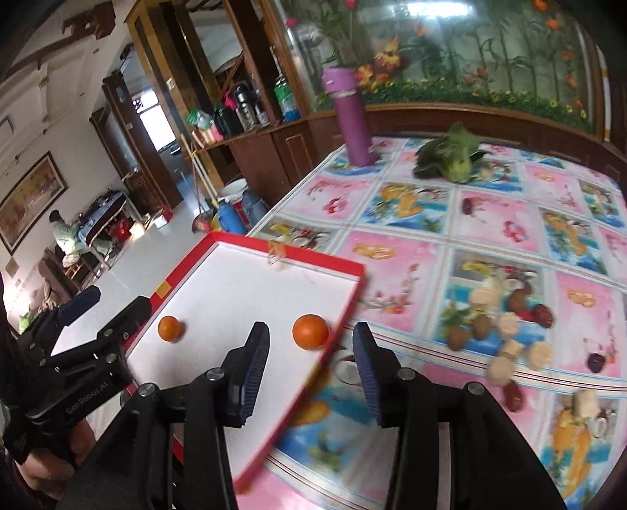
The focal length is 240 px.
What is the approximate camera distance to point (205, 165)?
1.870 metres

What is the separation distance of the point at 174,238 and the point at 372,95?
2344mm

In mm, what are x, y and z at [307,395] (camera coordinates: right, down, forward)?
(-3, 114, 190)

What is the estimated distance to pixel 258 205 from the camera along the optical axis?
5.325 ft

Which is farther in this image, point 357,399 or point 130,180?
point 130,180

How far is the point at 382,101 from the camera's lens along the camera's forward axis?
102.0cm

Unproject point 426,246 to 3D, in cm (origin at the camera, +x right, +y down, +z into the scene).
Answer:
(14.3, -2.4, 27.4)

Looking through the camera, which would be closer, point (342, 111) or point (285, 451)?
point (285, 451)

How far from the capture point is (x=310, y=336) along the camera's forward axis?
20.7 centimetres

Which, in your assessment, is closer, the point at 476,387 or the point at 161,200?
the point at 476,387

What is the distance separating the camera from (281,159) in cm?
141.0

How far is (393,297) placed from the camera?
0.241 metres

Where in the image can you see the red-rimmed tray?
[345, 290]

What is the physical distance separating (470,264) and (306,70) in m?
1.443

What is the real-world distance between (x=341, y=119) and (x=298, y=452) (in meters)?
0.531

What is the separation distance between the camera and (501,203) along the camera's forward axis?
28.2cm

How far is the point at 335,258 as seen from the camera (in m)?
0.263

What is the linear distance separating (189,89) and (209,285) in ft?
6.677
